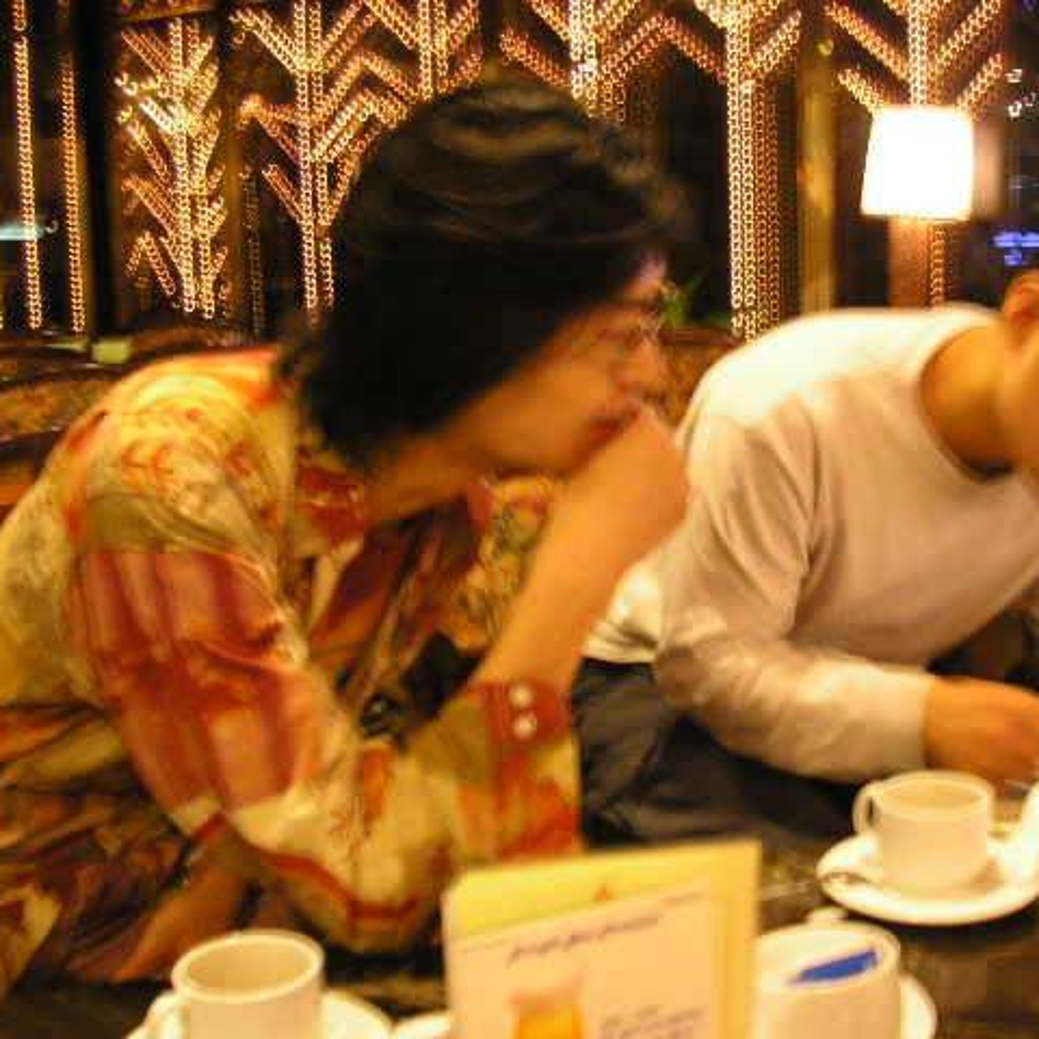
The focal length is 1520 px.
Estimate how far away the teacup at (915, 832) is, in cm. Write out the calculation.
Opposite edges: (853, 828), (994, 828)
Physical size ~ 9.2 cm
Size in the image = 994 - 853 = 141 px
Distance = focal length * physical size / size in the image = 1520 * 9.2 / 141 = 99.2 cm
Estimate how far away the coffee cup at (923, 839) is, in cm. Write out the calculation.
Opposite edges: (853, 829), (994, 829)
Physical size ~ 9.2 cm
Size in the image = 994 - 853 = 141 px
Distance = focal length * physical size / size in the image = 1520 * 9.2 / 141 = 99.2 cm
